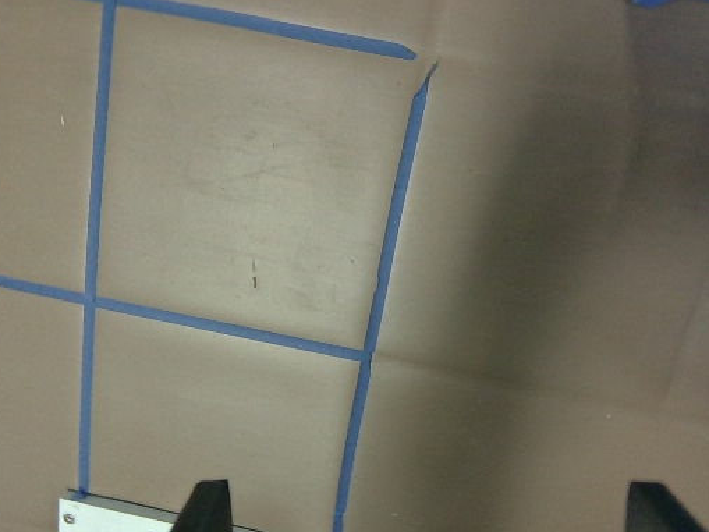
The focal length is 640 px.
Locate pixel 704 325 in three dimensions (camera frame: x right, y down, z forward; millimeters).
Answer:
(267, 45, 488)

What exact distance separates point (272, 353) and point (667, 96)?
0.358 metres

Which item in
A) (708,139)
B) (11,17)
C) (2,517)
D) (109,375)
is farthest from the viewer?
(2,517)

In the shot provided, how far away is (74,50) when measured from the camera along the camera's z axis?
19.80 inches

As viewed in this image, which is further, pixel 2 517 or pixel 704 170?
pixel 2 517

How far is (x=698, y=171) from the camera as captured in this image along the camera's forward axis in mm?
463

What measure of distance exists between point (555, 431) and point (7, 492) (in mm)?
509

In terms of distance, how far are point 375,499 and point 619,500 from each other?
20.6cm

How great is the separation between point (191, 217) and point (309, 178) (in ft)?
0.337

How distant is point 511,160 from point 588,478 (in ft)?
0.891

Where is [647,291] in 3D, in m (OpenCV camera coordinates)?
(0.223, 0.020, 0.487)

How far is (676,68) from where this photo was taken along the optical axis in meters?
0.449

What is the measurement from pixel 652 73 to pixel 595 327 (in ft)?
0.624

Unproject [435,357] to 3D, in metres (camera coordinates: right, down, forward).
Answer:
(0.066, 0.074, 0.522)

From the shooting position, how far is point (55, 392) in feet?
1.893

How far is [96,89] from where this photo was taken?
508 millimetres

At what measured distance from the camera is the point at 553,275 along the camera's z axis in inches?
19.45

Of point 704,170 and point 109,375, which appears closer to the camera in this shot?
point 704,170

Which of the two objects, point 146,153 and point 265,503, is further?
point 265,503

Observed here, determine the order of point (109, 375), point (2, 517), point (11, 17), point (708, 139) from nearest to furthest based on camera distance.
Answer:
point (708, 139)
point (11, 17)
point (109, 375)
point (2, 517)

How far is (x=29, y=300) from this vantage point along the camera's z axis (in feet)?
1.831

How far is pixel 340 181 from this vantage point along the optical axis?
0.499 metres

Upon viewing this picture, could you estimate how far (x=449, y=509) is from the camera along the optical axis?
553mm
